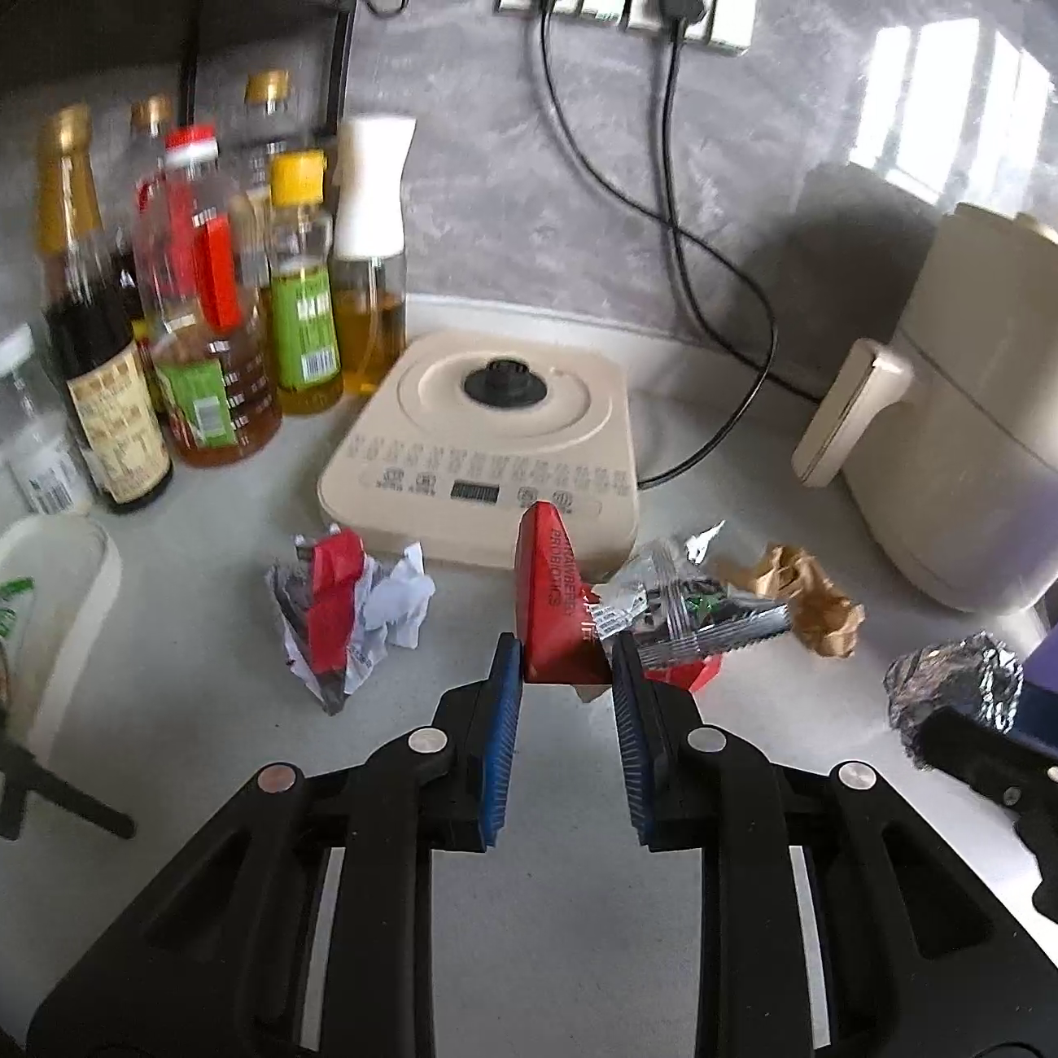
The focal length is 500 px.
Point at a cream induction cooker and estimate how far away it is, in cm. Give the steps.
Position in the image: (481, 439)
Edges: (346, 433), (635, 469)
Size in the image = sqrt((635 - 346)^2 + (469 - 433)^2) = 291 px
True size ≈ 17.1 cm
Distance from the camera = focal length * true size / size in the image = 500 * 17.1 / 291 = 29.4 cm
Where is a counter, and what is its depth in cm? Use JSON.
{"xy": [181, 651], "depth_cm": 18.3}
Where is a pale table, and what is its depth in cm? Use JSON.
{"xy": [563, 935], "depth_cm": 13.4}
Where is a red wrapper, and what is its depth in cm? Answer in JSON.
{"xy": [554, 607], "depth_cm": 12.2}
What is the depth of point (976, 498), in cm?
22.7
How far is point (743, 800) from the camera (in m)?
0.062
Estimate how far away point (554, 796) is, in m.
0.175
